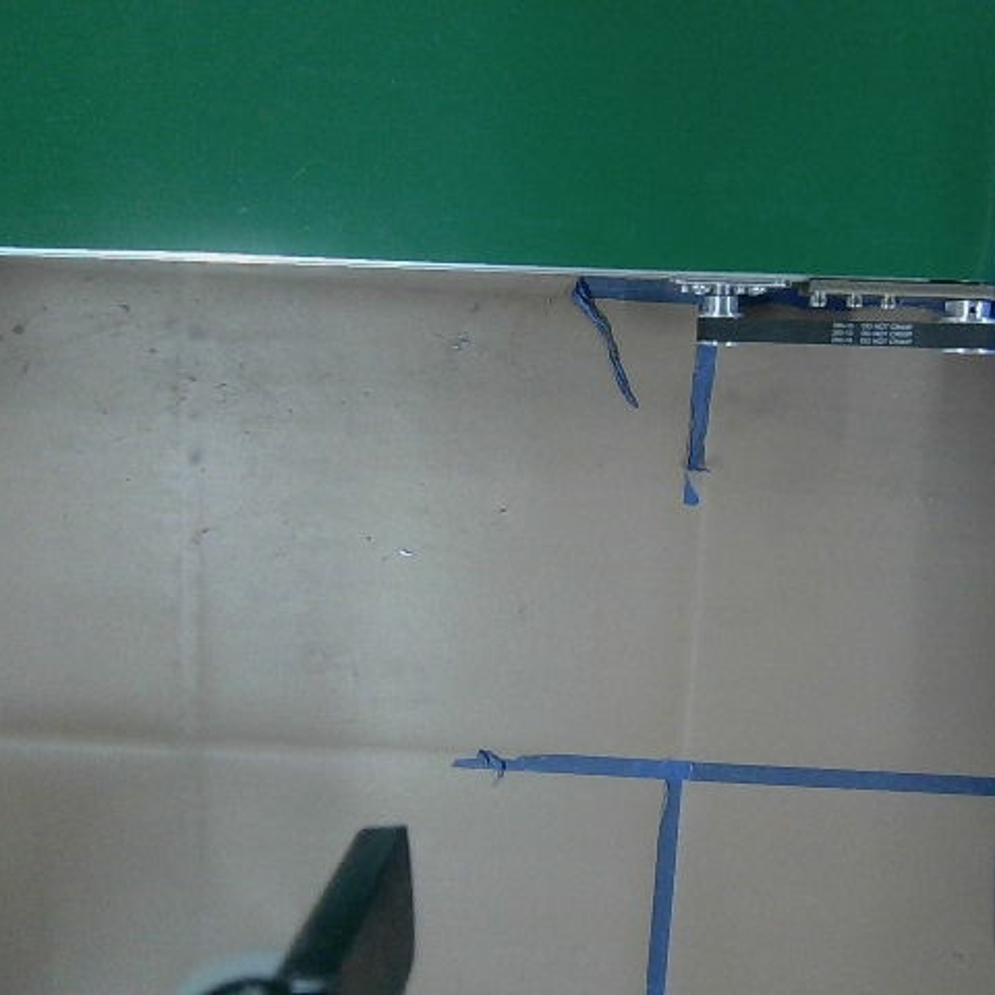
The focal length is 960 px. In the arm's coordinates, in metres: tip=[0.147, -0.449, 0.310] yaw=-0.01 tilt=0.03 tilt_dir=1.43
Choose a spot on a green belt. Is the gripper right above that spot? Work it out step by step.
Green belt: at (481, 125)
Going straight down, the gripper lands at: (652, 560)
Offset right in the picture ≈ -0.065 m
Offset up in the picture ≈ 0.187 m
Picture right, in the arm's axes = (cos(yaw), sin(yaw)) = (cos(-0.01), sin(-0.01)) = (1.000, -0.010)
Picture up, in the arm's axes = (-sin(yaw), cos(yaw)) = (0.010, 1.000)
Move = offset right × picture right + offset up × picture up = -0.065 × (1.000, -0.010) + 0.187 × (0.010, 1.000) = (-0.063, 0.188) m
Goal = tip + move = (0.147, -0.449) + (-0.063, 0.188) = (0.084, -0.261) m
Length of the move = √((-0.063)² + 0.188²) = 0.198 m
Lined up (within 0.02 m)? 0.198 ≥ 0.02, so no
